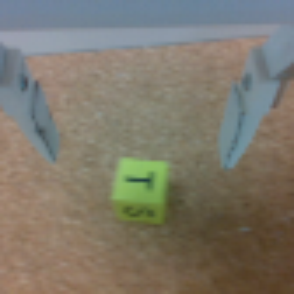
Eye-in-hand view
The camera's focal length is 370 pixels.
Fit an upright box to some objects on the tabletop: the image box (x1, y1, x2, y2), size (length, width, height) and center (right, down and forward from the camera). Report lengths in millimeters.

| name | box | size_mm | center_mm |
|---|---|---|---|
| yellow letter cube | [112, 158, 168, 224] | [58, 37, 34] | [-2, 26, 278] |

